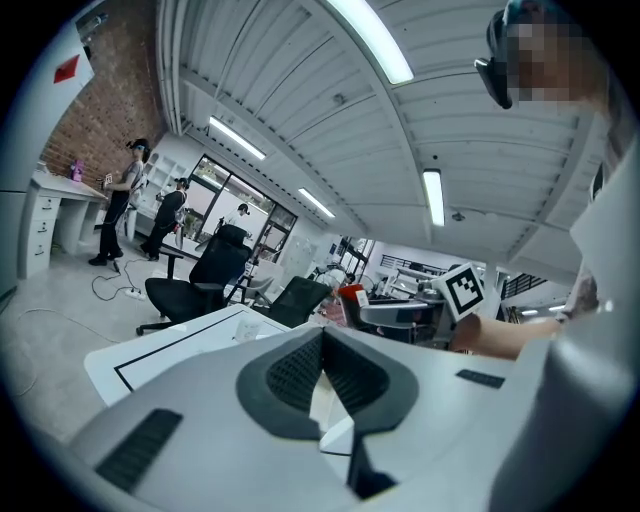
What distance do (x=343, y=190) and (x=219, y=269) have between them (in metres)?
2.814

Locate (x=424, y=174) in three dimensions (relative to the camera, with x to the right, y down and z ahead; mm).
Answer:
(1179, -919, 1402)

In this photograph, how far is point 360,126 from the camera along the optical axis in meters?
1.526

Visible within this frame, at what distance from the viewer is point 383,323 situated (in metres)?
0.183

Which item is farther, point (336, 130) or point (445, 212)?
point (445, 212)

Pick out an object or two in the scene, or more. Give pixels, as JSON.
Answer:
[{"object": "counter", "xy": [170, 345]}]

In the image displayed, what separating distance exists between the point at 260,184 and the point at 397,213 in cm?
350.4

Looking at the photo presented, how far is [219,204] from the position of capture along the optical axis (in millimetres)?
3259

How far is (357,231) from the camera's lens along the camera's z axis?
4215 mm

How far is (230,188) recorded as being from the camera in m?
3.323

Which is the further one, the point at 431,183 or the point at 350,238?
the point at 350,238

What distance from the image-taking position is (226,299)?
1287mm

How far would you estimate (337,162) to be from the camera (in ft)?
7.738

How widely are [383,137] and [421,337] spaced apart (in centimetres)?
219.4

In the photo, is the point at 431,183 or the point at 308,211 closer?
the point at 431,183

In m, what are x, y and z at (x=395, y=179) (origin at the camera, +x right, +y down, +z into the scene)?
(1.205, -1.223, 2.147)

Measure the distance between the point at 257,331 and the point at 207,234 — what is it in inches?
153.50

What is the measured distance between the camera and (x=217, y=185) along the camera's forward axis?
3113mm
